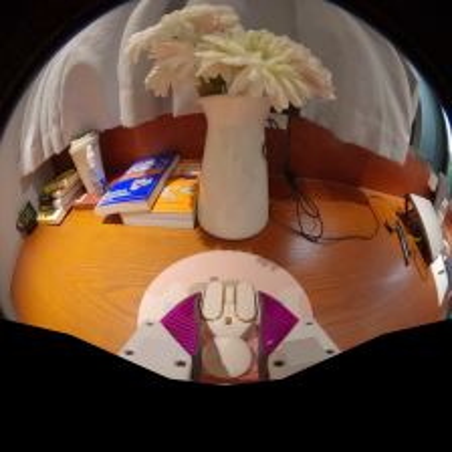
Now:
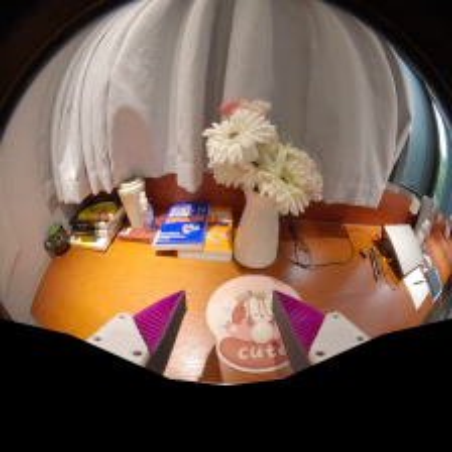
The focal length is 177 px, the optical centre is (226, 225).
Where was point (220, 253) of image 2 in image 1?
[177, 215]
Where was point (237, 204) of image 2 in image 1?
hidden
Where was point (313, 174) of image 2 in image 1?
[309, 58]
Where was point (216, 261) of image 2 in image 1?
[173, 228]
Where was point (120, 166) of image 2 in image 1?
[69, 122]
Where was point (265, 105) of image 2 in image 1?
[221, 8]
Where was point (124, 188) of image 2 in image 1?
[73, 146]
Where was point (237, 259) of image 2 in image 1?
[201, 224]
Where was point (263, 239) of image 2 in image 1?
[238, 186]
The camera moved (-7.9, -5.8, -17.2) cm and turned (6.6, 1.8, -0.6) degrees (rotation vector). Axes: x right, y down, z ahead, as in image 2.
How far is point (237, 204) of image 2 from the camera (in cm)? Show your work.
In image 1: hidden, so can't triangulate
Depth by eye ≈ 61.9 cm
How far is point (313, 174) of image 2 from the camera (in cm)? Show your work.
In image 1: (309, 58)
Lens distortion: too large to triangulate
Depth by eye ≈ 28.3 cm
